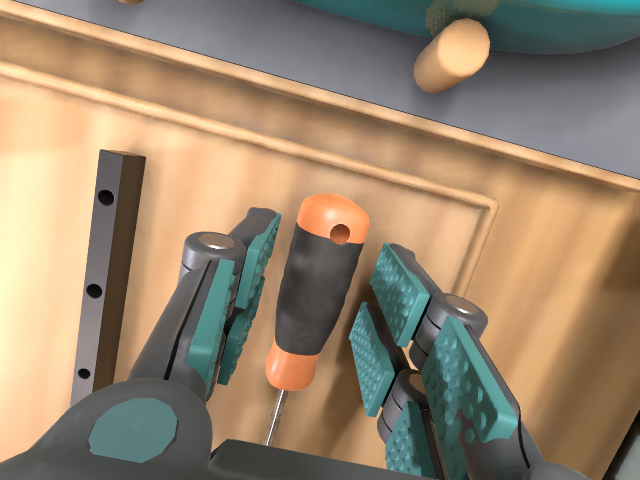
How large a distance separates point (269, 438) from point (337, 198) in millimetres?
141

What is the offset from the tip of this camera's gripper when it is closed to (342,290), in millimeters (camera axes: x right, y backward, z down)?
(11, -19, 0)

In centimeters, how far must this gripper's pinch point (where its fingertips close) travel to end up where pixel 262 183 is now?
6.8

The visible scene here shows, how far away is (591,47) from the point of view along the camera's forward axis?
0.438ft

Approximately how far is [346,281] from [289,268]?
27 mm

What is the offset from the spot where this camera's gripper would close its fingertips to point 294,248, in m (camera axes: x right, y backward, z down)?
(-0.011, -0.017, -0.019)

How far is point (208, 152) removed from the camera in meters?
0.156

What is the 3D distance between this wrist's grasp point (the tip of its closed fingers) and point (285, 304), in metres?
0.026

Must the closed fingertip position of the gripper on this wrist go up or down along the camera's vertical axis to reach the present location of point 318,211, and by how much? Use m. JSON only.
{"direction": "up", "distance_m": 0.035}

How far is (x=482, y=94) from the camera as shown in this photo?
0.481 feet

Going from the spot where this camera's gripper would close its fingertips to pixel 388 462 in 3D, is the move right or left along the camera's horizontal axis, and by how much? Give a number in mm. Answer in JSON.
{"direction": "right", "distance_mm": 21}

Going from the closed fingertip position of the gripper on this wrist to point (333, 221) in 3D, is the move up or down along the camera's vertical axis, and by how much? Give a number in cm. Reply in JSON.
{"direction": "up", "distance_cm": 3.1}

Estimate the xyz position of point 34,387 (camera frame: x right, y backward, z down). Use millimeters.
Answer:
(-162, -181, 84)

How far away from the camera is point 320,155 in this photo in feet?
0.502

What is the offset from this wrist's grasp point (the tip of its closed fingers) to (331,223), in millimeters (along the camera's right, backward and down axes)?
(6, -7, -30)

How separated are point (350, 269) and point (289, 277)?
2.8 cm

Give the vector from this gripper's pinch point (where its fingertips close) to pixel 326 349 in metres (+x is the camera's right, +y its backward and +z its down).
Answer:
(0.005, -0.055, 0.040)

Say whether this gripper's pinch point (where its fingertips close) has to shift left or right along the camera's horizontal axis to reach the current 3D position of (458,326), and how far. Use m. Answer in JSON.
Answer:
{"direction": "right", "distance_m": 0.036}

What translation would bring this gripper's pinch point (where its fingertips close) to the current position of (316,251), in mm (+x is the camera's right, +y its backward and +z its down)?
(-1, -10, -18)

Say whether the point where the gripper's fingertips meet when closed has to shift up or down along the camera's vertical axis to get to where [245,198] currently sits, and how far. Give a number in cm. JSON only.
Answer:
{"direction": "up", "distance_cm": 4.4}
